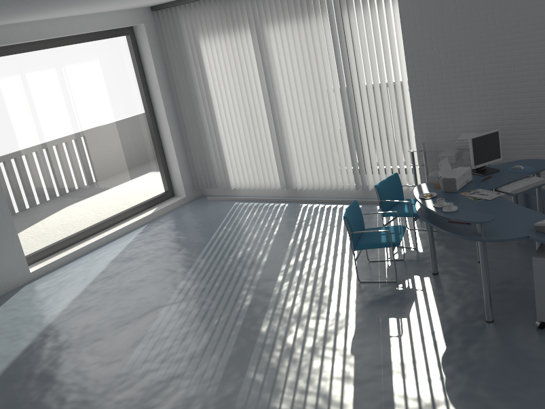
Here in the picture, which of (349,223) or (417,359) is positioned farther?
(349,223)

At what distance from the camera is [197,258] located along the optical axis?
24.8 feet

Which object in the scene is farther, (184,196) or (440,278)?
(184,196)

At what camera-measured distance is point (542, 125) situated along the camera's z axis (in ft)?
21.8

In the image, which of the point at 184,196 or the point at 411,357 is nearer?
the point at 411,357

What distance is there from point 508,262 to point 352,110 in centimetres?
317

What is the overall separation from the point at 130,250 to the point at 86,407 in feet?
12.1

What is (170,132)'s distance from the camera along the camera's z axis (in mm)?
9883

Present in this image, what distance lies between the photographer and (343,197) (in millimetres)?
8790

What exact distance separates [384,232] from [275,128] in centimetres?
331

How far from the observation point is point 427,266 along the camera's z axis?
6066 millimetres

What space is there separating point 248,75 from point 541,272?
18.0ft

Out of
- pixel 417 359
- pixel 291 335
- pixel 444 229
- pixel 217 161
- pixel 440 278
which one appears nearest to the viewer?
pixel 417 359

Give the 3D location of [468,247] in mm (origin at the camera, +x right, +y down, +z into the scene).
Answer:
(2066, 450, 6307)

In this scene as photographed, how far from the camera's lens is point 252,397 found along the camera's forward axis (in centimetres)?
452

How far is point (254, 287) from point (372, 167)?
2.72 m

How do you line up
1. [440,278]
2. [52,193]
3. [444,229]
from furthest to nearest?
[52,193] → [440,278] → [444,229]

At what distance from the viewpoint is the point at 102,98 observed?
920 centimetres

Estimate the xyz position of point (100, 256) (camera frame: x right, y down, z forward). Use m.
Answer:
(-2.36, 0.72, 8.35)

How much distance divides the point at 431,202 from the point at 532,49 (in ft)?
8.39

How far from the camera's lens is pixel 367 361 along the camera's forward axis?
4675 millimetres

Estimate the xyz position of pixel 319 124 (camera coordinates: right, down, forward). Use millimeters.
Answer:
(667, -1140, 8539)

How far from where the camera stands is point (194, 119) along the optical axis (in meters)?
9.78
